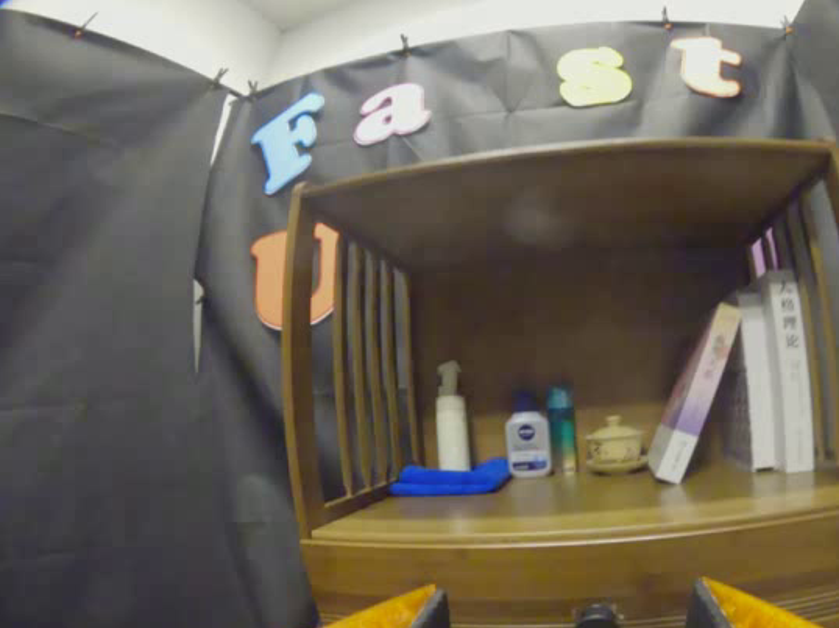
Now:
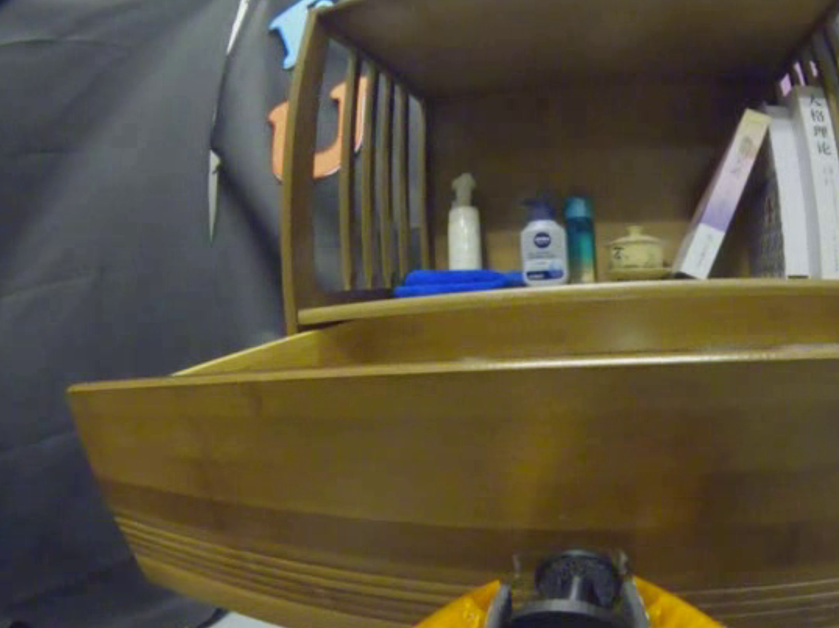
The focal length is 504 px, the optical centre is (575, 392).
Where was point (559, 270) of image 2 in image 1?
[542, 461]
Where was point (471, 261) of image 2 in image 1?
[460, 453]
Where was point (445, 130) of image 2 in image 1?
[429, 304]
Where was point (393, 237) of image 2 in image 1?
[385, 419]
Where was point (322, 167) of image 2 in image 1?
[305, 314]
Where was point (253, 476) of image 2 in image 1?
out of view
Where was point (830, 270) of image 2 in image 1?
[794, 462]
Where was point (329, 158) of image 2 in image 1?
[312, 305]
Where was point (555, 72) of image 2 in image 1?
[534, 250]
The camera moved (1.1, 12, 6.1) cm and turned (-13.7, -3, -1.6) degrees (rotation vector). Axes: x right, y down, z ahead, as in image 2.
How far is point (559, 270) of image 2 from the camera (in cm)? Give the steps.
Same point in image 1: (542, 461)
Lens distortion: too large to triangulate
Depth by eye ≈ 64.6 cm
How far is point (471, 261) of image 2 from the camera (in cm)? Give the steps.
Same point in image 1: (460, 453)
Lens distortion: too large to triangulate
Depth by eye ≈ 64.6 cm
